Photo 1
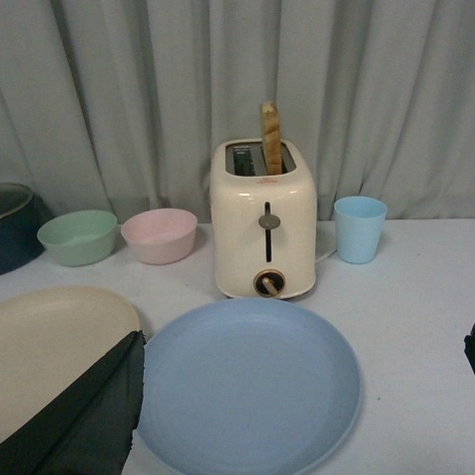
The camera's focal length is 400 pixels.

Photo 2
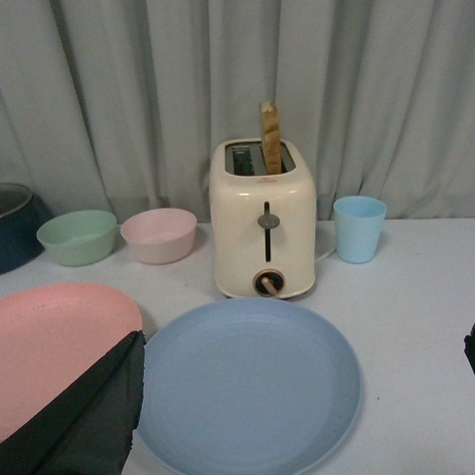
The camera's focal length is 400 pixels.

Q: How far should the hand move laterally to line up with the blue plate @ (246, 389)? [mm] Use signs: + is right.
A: -20
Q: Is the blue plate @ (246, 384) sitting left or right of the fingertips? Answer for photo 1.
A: left
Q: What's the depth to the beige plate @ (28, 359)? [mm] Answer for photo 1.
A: 440
